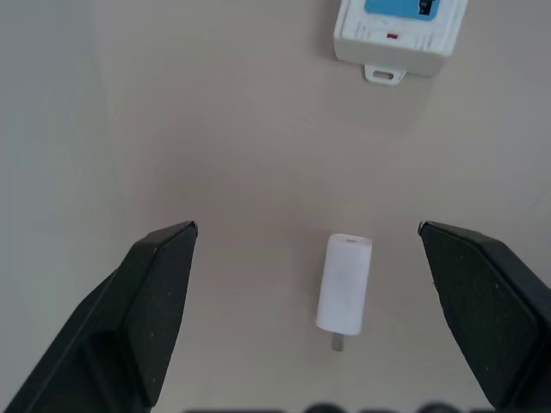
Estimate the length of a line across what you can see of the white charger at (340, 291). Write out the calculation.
Actual span ≈ 2.3 cm
Edges: (320, 289), (365, 295)
Span in the image = √((365 − 320)² + (295 − 289)²) = 45 px
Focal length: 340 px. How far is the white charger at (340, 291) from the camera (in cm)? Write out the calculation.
Distance from the camera = focal length × actual span / span in the image = 340 × 2.3 / 45 = 17.4 cm
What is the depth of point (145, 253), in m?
0.073
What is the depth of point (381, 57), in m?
0.180
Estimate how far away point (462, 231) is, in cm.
8.7
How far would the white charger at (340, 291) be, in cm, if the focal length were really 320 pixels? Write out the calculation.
Distance from the camera = focal length × actual span / span in the image = 320 × 2.3 / 45 = 16.4 cm
